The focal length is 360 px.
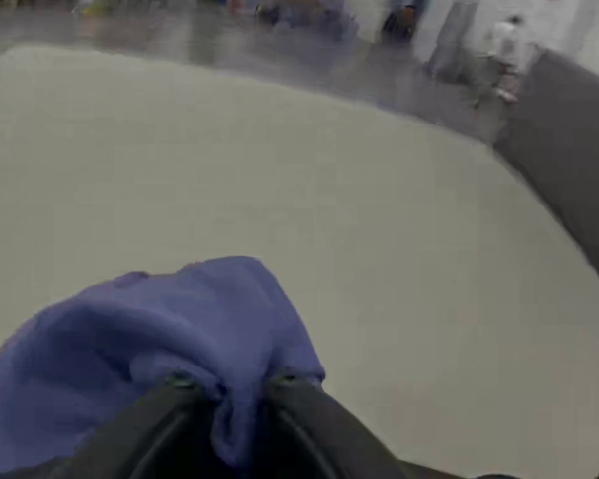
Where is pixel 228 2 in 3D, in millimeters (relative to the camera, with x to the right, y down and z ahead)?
(-1245, -4646, 5895)

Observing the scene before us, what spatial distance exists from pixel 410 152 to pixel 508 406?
778 millimetres

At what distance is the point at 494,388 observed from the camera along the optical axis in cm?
48.0

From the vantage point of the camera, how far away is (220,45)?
352.5 cm

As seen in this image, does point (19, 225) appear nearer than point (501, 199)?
Yes

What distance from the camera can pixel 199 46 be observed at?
3255 millimetres

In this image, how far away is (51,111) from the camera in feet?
2.112

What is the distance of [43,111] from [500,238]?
1.148 m

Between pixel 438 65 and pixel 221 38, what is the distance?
4357mm

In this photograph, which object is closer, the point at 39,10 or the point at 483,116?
the point at 39,10

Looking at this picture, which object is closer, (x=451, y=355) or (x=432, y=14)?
(x=451, y=355)

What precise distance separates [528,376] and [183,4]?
262.22 inches

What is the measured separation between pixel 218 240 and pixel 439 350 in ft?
1.230

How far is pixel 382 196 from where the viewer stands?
78.2 centimetres

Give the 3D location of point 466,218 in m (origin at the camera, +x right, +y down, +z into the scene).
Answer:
(0.418, -0.044, 0.842)

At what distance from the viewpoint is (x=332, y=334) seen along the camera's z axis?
470 millimetres

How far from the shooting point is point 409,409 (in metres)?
0.418

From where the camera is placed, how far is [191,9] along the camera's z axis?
16.093 feet

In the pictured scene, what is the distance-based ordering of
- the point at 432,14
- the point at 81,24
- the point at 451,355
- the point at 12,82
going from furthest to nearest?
the point at 432,14
the point at 81,24
the point at 12,82
the point at 451,355

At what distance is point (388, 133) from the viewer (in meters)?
1.115

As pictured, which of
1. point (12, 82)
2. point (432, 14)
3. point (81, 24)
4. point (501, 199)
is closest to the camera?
point (12, 82)

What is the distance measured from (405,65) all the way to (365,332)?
683.2 cm

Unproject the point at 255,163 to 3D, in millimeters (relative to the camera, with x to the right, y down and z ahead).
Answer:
(-89, -157, 723)
